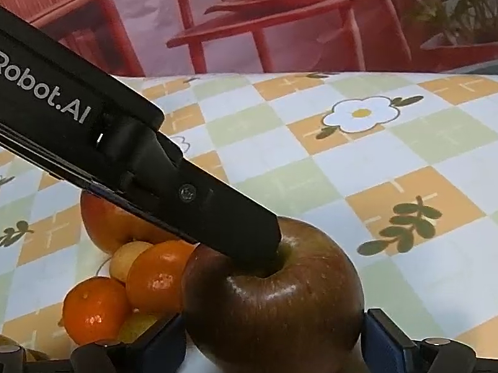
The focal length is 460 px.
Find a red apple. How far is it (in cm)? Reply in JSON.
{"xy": [282, 328], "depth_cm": 11.8}
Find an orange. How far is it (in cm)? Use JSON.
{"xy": [96, 308], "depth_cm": 20.3}
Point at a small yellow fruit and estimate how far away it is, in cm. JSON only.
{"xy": [124, 258], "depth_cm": 22.7}
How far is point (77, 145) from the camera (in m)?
0.077
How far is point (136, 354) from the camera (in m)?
0.100
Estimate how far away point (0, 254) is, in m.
0.317
